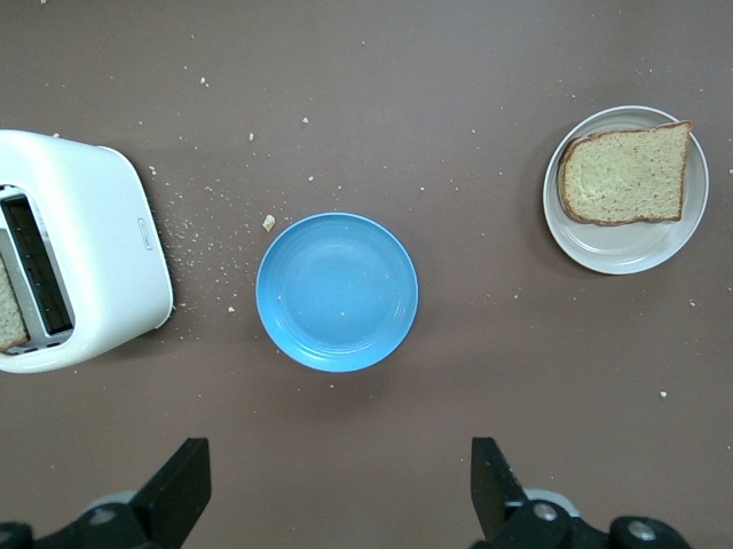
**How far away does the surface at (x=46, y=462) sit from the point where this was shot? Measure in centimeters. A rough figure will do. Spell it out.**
Sixty centimetres

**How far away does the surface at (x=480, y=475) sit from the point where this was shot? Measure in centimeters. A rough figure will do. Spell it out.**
Thirteen centimetres

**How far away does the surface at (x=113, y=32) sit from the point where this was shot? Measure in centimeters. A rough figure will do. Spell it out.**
Fifty-two centimetres

